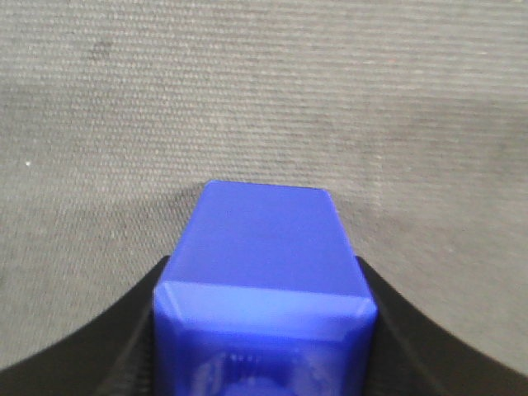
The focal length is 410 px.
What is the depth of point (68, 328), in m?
0.181
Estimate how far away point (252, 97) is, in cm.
15.3
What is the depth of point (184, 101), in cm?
15.4
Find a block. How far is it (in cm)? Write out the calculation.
Pixel: (265, 307)
Opposite edges: (155, 288), (368, 288)
Span in pixels = 368 − 155 = 213 px
Real span ≈ 4.4 cm
Depth = focal length × real span ÷ span in pixels = 410 × 4.4 ÷ 213 = 8.5 cm
